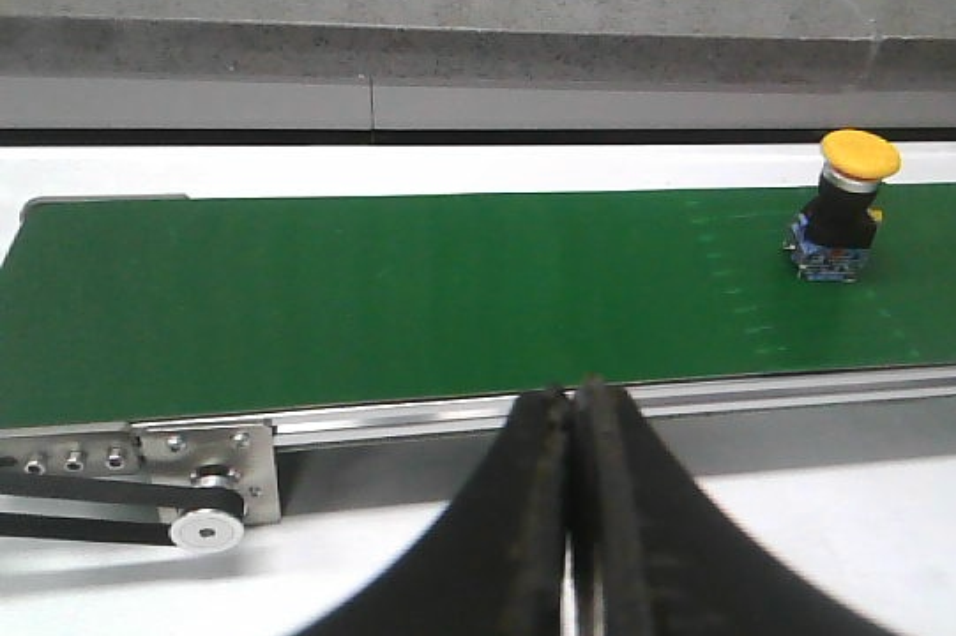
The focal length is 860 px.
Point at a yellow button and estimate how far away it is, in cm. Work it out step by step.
Position in the image: (861, 154)
Edge pixels: (824, 154), (898, 154)
Span in pixels = 898 − 824 = 74 px
Actual span ≈ 3.7 cm
Distance = focal length × actual span ÷ span in pixels = 860 × 3.7 ÷ 74 = 43.0 cm
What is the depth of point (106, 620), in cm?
35.2
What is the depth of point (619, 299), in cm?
43.0
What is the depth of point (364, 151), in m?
0.636
